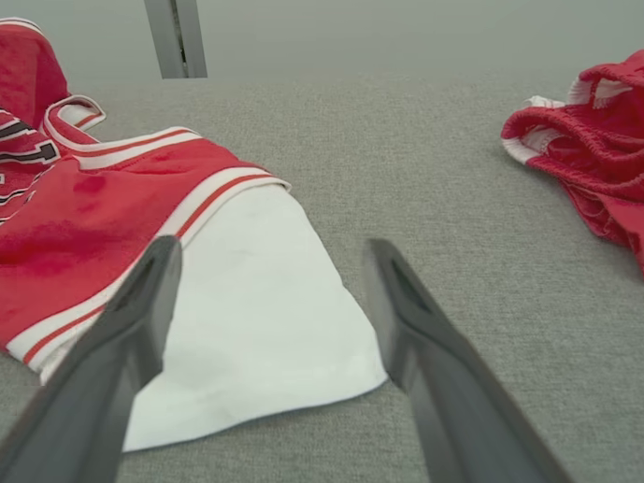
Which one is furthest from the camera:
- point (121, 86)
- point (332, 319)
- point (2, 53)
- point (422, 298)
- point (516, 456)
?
point (121, 86)

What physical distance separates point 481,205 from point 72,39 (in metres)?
0.69

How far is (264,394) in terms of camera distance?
174 millimetres

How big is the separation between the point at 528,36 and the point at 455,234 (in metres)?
0.61

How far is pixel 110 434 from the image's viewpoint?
0.219 feet

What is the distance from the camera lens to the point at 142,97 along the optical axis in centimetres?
37.6

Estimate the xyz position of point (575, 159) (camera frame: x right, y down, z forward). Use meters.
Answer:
(0.138, -0.046, 0.271)

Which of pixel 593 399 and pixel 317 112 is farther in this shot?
pixel 317 112

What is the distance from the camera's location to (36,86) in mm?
291

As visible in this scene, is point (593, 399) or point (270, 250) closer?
point (593, 399)

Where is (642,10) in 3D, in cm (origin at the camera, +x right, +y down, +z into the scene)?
(46.3, -33.5, 69.8)

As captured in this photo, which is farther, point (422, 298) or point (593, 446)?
point (593, 446)

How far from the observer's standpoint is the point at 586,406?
0.18m

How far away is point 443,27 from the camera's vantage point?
697 mm

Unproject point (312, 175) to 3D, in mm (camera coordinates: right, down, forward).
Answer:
(-6, -40, 279)

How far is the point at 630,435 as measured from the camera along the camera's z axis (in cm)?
17.8

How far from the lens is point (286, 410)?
17.1 cm

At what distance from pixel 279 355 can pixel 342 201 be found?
106 millimetres

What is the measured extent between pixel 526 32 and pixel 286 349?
0.71 meters

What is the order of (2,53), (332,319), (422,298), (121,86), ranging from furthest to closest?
(121,86) > (2,53) > (332,319) > (422,298)

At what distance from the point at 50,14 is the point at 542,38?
75.3 centimetres

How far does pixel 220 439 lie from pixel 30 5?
0.75 m

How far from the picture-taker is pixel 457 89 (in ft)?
1.28
